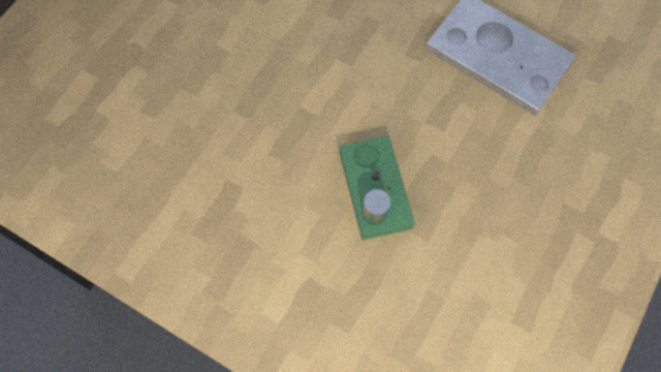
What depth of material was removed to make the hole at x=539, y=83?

Around 0.7 centimeters.

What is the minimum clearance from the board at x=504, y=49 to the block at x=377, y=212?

Around 15.4 centimeters.

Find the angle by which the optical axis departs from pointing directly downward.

Around 21°.

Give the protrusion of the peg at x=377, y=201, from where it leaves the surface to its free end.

Around 4.3 centimeters.

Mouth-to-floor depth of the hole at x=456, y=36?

Around 0.8 centimeters.

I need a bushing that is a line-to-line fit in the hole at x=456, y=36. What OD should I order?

Around 2.9 centimeters.

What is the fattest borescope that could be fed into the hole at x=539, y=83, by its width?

Around 2.6 centimeters.

